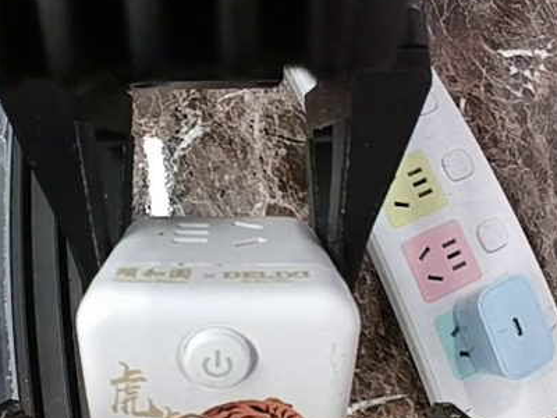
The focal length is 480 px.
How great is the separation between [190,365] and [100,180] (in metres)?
0.053

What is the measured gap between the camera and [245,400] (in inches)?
3.58

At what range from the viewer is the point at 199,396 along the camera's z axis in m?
0.090

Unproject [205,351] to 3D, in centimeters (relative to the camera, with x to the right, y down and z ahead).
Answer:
(-1.3, 2.6, 8.5)

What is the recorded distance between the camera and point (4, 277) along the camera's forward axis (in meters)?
0.289

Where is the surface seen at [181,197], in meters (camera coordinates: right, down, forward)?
(-0.060, -0.007, 0.291)

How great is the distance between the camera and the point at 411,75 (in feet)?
0.333

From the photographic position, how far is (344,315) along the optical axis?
0.090 meters

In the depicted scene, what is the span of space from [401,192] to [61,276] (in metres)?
0.215

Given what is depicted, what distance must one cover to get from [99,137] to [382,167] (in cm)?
6.9

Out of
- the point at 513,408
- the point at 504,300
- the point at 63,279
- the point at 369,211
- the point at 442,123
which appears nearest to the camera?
the point at 369,211

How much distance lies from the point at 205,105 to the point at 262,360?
0.242m

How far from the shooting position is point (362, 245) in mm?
119

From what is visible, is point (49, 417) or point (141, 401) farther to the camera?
point (49, 417)

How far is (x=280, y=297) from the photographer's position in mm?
89

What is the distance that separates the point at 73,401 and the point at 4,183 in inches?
6.49

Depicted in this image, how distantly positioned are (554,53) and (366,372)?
24.7 centimetres

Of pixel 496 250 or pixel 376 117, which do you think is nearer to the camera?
pixel 376 117

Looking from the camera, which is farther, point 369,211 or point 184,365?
point 369,211

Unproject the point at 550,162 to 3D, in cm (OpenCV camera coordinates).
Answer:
(17.3, -2.8, 26.9)

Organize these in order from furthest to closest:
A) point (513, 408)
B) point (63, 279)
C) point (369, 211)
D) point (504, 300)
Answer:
point (63, 279) → point (513, 408) → point (504, 300) → point (369, 211)

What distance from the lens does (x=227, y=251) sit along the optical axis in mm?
106

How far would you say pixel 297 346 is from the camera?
0.089 meters
